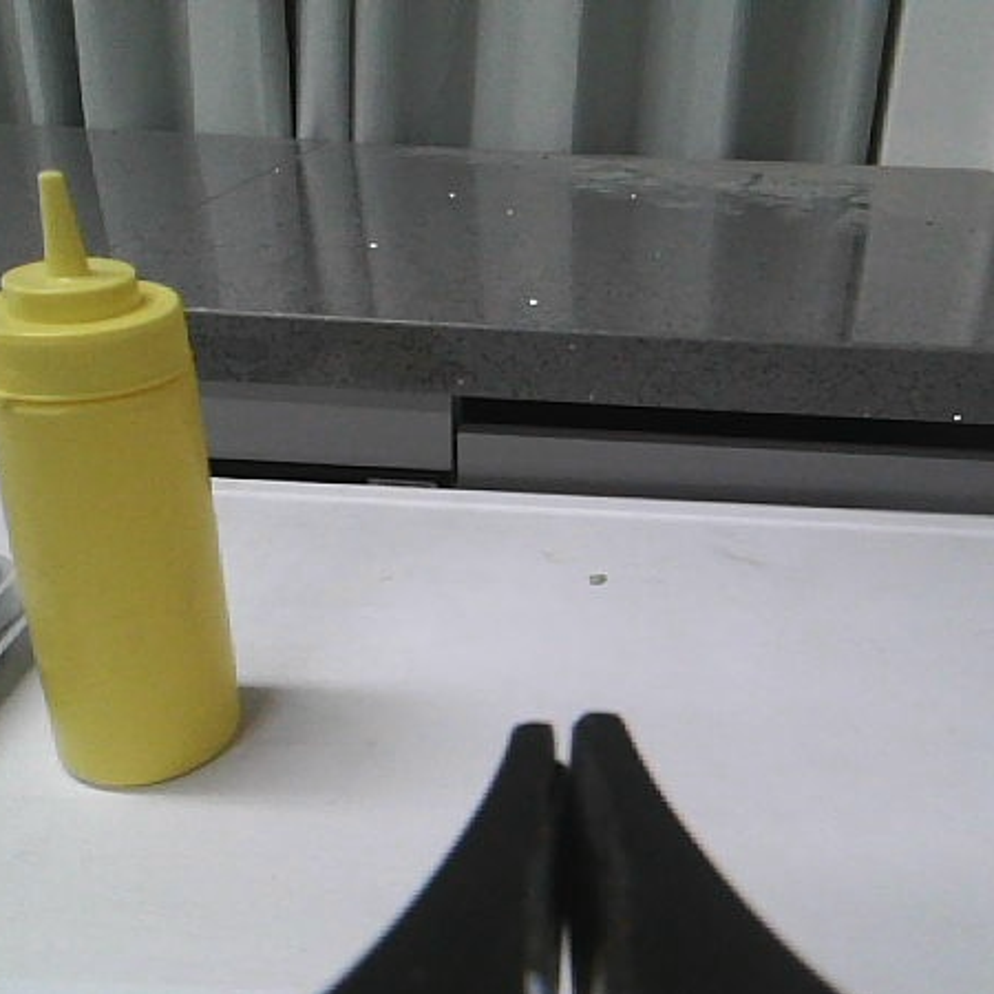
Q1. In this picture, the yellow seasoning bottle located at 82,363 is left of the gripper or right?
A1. left

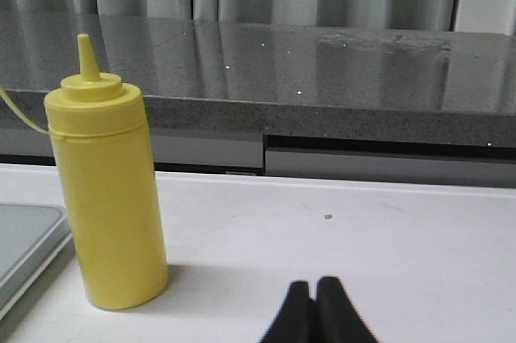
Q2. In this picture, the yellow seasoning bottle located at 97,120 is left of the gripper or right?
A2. left

